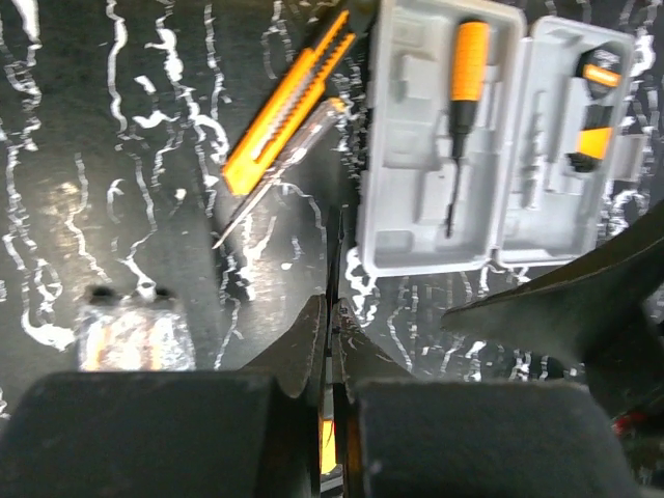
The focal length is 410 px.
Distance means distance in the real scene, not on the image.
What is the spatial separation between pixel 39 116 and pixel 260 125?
12.4 cm

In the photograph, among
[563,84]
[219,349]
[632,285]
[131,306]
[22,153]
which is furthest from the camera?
[563,84]

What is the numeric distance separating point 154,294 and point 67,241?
0.06m

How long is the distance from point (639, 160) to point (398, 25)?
0.831ft

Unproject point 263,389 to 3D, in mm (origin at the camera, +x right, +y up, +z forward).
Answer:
(-6, -12, 35)

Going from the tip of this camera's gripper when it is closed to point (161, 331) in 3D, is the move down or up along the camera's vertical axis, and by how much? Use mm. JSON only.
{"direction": "down", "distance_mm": 33}

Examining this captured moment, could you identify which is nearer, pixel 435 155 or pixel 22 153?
pixel 22 153

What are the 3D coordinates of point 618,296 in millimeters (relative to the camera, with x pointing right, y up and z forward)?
(133, -20, 186)

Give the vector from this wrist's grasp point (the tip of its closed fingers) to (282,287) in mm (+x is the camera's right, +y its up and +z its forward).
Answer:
(-37, -7, 160)

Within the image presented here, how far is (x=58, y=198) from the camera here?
240 mm

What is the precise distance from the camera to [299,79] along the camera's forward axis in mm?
261

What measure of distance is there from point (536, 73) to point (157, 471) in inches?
15.69

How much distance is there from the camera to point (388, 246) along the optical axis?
32.4cm

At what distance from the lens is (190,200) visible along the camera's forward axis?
0.27 m

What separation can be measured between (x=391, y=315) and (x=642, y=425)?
19.6 cm

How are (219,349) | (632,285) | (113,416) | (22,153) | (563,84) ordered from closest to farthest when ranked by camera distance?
(113,416), (632,285), (22,153), (219,349), (563,84)

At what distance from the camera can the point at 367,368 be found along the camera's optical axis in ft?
0.26

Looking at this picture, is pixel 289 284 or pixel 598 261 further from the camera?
pixel 289 284

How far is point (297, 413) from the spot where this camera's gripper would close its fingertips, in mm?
104

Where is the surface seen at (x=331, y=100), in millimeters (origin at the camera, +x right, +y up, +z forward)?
(-1, 103, 271)

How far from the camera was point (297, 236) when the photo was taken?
30.2 centimetres

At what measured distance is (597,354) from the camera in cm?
20.8

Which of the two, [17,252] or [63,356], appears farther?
[63,356]

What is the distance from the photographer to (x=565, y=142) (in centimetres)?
35.3

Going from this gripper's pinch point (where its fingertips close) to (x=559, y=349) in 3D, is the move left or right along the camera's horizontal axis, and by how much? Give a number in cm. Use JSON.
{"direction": "right", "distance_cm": 12.4}

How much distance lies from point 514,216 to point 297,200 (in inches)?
8.04

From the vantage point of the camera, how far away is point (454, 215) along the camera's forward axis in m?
0.33
